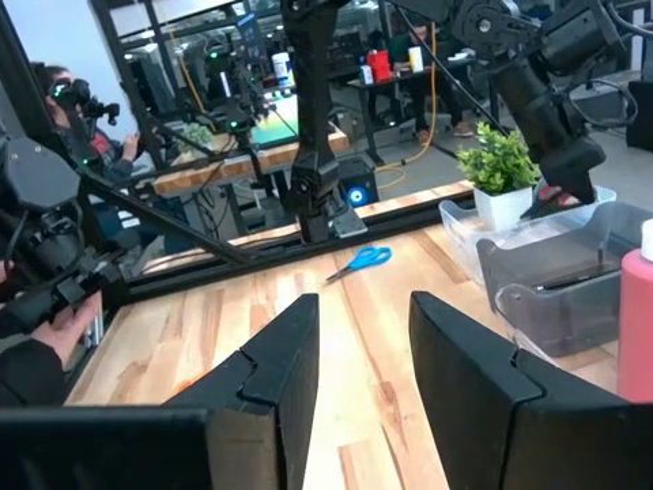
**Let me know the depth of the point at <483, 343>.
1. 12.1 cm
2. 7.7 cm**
2. 7.7 cm

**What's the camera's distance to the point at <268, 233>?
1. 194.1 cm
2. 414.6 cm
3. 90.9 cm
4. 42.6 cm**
3. 90.9 cm

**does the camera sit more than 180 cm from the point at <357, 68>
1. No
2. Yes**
2. Yes

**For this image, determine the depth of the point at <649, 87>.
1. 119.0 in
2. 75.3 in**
1. 119.0 in

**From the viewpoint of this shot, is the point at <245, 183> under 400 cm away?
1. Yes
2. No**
1. Yes

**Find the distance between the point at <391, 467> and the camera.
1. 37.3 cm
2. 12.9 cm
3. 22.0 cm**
1. 37.3 cm

